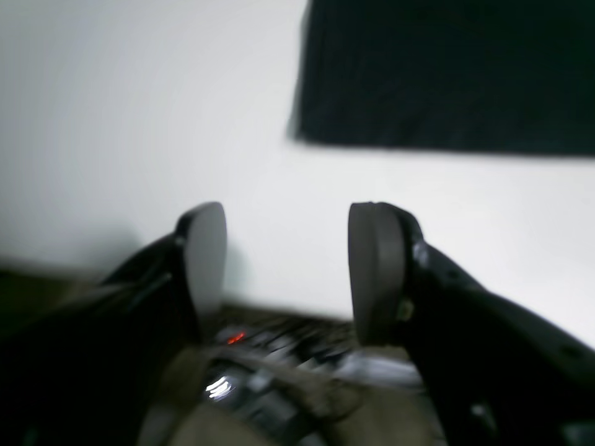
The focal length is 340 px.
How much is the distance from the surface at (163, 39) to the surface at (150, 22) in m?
0.023 metres.
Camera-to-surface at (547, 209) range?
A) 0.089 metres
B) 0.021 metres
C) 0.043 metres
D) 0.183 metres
D
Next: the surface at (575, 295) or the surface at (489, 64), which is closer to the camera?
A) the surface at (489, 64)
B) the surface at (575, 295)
B
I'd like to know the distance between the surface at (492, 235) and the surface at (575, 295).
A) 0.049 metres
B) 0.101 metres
A
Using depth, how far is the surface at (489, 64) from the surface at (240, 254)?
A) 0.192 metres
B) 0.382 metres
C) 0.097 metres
A
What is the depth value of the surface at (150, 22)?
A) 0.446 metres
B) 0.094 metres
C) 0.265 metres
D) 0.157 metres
C
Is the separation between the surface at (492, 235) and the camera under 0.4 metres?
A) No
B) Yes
B
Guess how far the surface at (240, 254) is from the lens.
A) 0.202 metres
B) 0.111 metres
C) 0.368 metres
A
